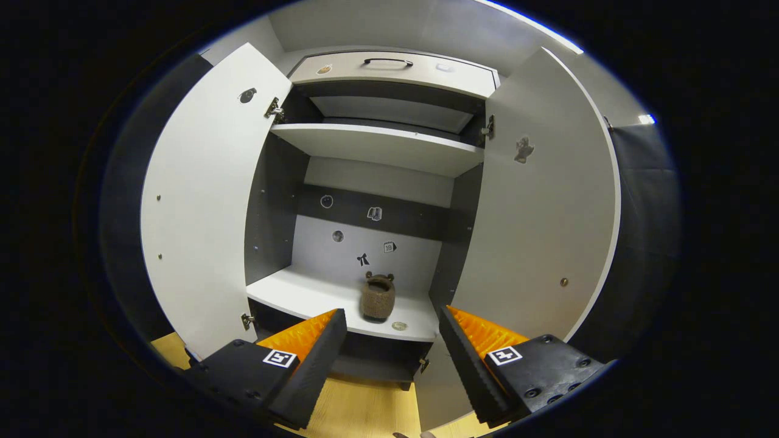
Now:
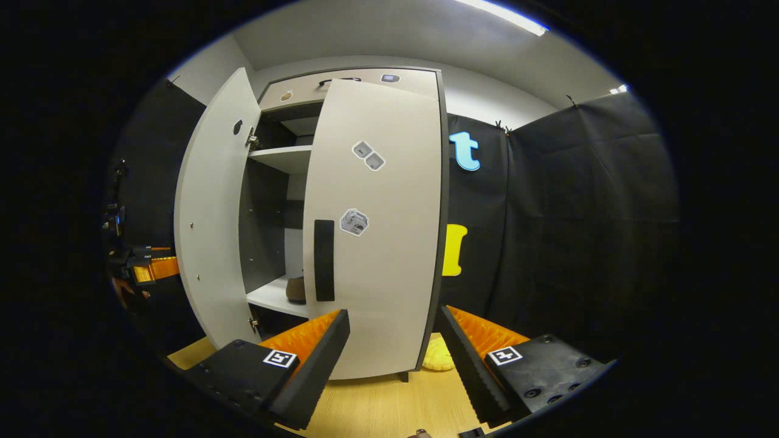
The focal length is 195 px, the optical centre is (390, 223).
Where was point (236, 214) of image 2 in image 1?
[245, 194]
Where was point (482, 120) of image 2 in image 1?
hidden
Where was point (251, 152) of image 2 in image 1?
[273, 125]
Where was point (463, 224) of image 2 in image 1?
hidden
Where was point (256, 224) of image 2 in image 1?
[266, 208]
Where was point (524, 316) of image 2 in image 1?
hidden
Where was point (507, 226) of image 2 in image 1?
hidden
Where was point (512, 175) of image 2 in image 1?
hidden
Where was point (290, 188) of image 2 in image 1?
[309, 171]
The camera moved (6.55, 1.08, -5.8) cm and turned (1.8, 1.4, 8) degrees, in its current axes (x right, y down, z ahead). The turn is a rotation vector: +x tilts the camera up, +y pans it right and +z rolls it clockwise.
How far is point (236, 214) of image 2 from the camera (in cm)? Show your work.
In image 1: (245, 194)
Lens distortion: too large to triangulate
Depth ≈ 38.5 cm
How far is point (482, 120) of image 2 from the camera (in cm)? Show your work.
In image 1: hidden, so can't triangulate
Depth ≈ 114.1 cm
